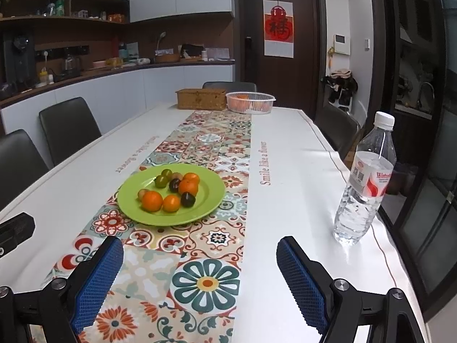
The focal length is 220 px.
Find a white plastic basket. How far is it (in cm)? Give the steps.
Position in the image: (250, 101)
Edge pixels: (226, 102), (273, 104)
Apparent size = sqrt((273 - 226)^2 + (104 - 102)^2) = 47 px
True size: about 23.6 cm
Depth = focal length * true size / apparent size = 220 * 23.6 / 47 = 110.5 cm
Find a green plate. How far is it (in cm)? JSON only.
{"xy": [208, 201], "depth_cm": 42.2}
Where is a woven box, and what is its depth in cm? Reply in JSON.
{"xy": [200, 99], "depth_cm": 112.1}
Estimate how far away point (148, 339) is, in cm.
20.4
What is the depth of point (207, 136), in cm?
77.8
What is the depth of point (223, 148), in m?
0.679
